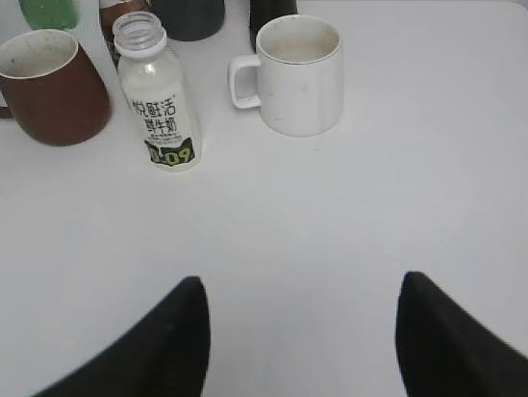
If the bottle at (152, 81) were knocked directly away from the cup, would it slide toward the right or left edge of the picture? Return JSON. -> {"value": "right"}
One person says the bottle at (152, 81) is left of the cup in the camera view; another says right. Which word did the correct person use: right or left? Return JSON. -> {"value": "right"}
